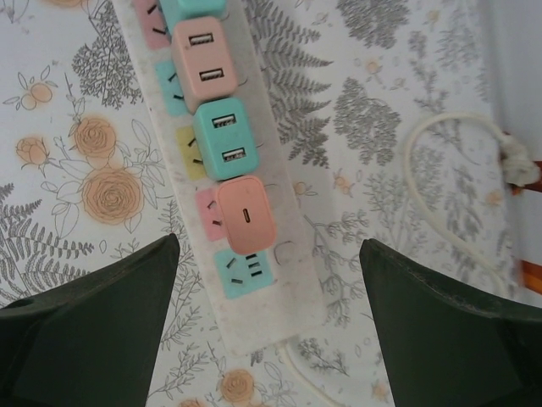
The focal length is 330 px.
Determine whether the teal plug at 195,12 lies to the right or left of the gripper in image coordinates.
1. left
2. right
Answer: 1
Starting from the teal plug at 195,12, which way in the image do you go to reach the white power strip at 268,315: up or down?
1. up
2. down
Answer: 2
